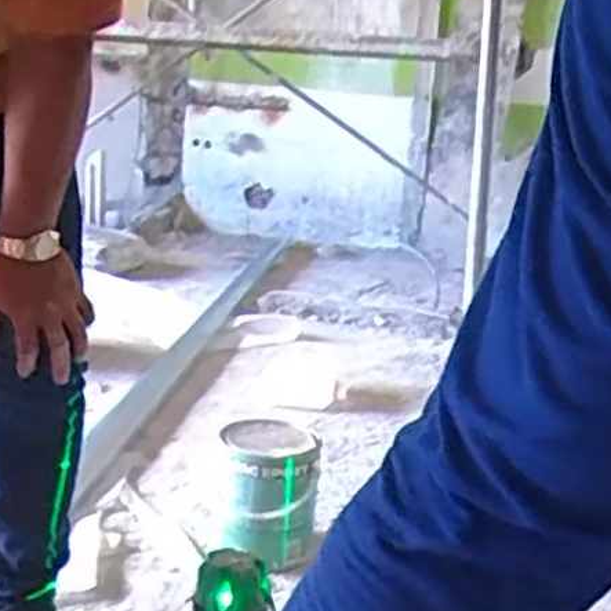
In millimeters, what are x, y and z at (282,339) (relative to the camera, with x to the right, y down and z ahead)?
(-67, 100, 2667)

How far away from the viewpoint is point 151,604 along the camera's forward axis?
1327mm

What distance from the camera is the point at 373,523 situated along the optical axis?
0.355m

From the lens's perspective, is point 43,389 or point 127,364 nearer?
point 43,389

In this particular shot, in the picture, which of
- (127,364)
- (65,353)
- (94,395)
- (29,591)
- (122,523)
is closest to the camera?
(65,353)

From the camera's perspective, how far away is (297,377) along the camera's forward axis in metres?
2.341

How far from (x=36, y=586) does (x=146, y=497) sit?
1.725ft

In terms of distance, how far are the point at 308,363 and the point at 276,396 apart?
0.900 ft

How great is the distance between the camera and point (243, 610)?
107.2 centimetres

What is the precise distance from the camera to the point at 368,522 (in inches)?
14.06

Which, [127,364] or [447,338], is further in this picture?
[447,338]

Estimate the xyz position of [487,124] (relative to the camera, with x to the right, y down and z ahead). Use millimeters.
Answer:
(412, -408, 2055)

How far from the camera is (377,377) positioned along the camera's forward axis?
7.806 ft

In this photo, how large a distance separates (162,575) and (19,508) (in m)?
0.366

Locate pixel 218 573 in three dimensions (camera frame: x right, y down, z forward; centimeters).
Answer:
(-10.1, 31.1, 107.8)

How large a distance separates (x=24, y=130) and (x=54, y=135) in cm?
5.7

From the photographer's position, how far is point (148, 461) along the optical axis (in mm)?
1773

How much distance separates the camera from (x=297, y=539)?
139.8 cm

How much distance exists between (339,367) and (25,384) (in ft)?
4.865

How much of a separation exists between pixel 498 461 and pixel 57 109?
70.0 cm

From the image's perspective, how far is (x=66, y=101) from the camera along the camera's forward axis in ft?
2.915

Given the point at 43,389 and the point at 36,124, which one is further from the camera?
the point at 43,389

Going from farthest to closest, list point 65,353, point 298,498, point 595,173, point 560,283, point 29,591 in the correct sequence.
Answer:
point 298,498
point 29,591
point 65,353
point 560,283
point 595,173
